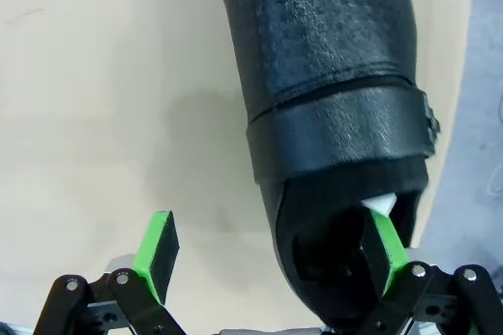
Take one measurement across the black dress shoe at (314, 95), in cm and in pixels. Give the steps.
Actual span ≈ 6.2 cm
Edges: (247, 108), (415, 76)
Apparent span = sqrt((415 - 247)^2 + (108 - 76)^2) = 171 px
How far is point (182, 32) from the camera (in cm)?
17.1
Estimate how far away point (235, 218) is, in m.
0.23
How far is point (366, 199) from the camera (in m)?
0.10
